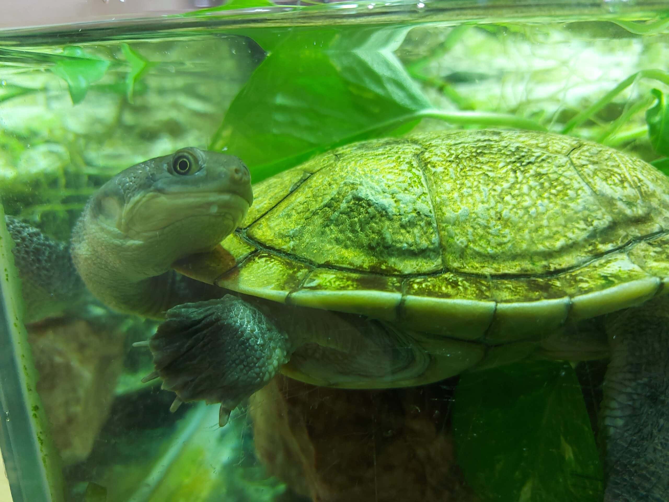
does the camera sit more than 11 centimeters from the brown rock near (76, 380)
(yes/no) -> yes
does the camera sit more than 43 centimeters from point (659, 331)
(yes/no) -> no
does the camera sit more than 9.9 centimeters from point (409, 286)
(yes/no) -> yes
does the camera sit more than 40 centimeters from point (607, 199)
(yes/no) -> no
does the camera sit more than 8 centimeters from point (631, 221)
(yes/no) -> yes
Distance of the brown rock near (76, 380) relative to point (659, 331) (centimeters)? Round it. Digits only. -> 26
